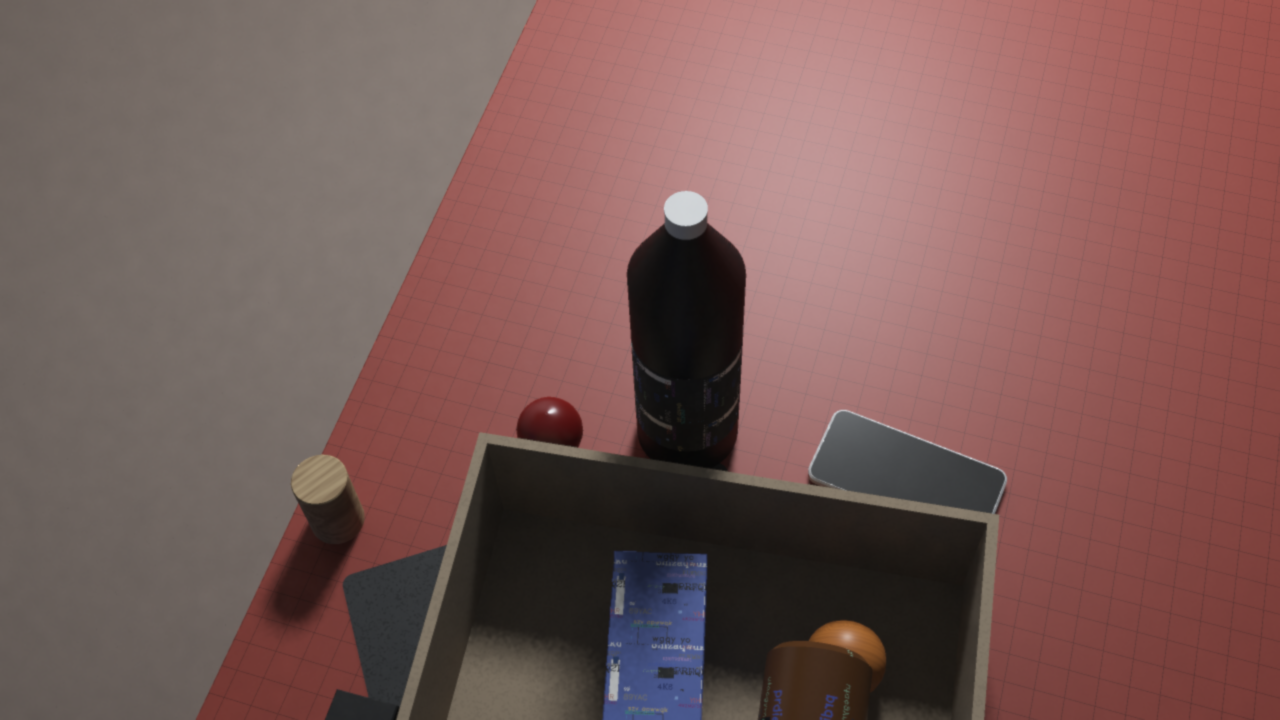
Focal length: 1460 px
### Is the cylinder seen at (328, 499) out past 0.5 meters from the camera? Write 1 for yes and 0 for no.
1

### Tell me how far into the scene the ball seen at (550, 422) sits, measured from the camera. [m]
I'd say 1.22 meters.

### What's the depth of the phone seen at (901, 466) in this frame? [m]
1.24 meters.

### At what distance from the camera does the bottle seen at (687, 336) appear? [m]
Roughly 1.07 meters from the viewpoint.

### is the camera less than 3 meters away from point (560, 686)
Write 1 for yes and 0 for no.
1

